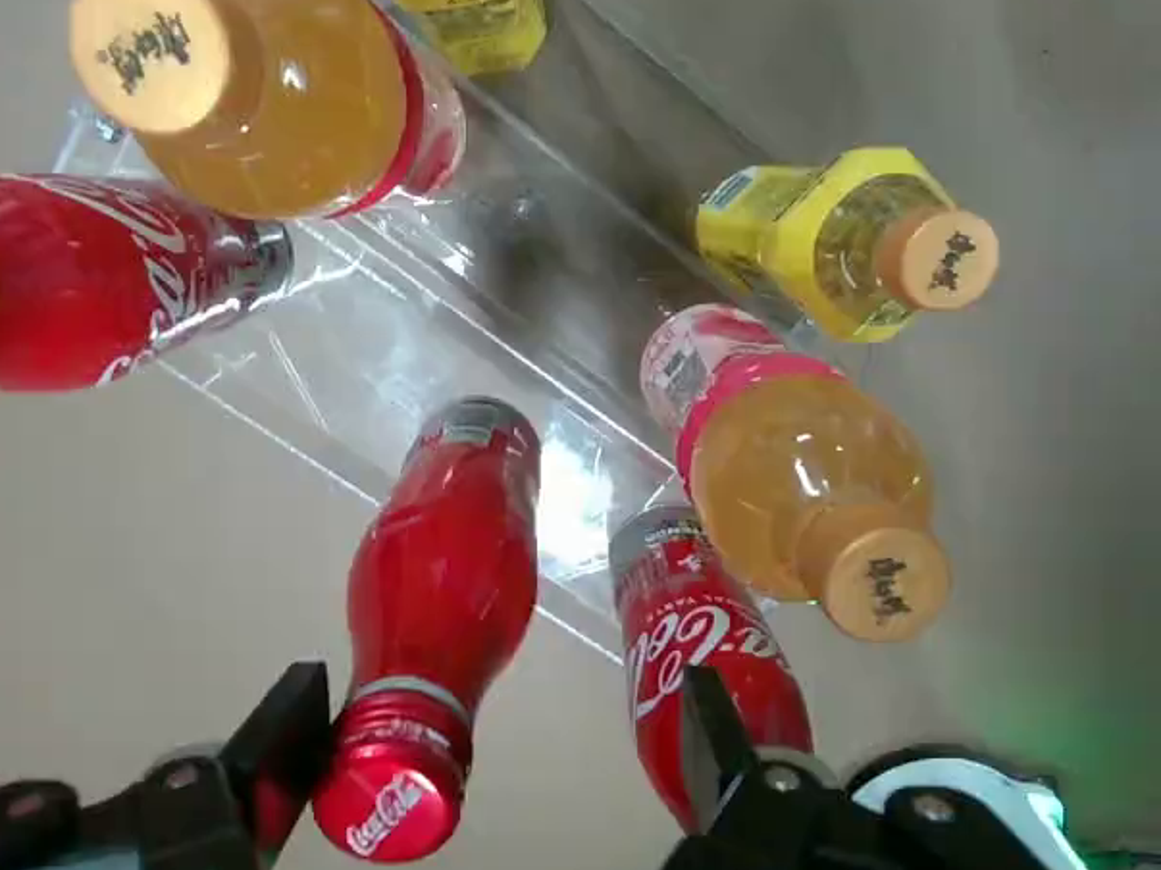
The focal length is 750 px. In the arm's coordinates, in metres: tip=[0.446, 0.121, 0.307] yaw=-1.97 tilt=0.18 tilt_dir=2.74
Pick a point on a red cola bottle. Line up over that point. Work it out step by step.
Red cola bottle: pixel (443, 564)
Spot straight below the gripper: (515, 624)
Gap right in the picture ≈ -0.017 m
Gap up in the picture ≈ 0.015 m
Picture right, in the arm's axes = (cos(yaw), sin(yaw)) = (cos(-1.97), sin(-1.97)) = (-0.389, -0.921)
Picture up, in the arm's axes = (-sin(yaw), cos(yaw)) = (0.921, -0.389)
Move = gap right × picture right + gap up × picture up = -0.017 × (-0.389, -0.921) + 0.015 × (0.921, -0.389) = (0.020, 0.010) m
Goal = tip + move = (0.446, 0.121) + (0.020, 0.010) = (0.466, 0.131) m
Distance to move = √(0.020² + 0.010²) = 0.022 m
Already lined up (within 0.02 m)? 0.022 ≥ 0.02, so no
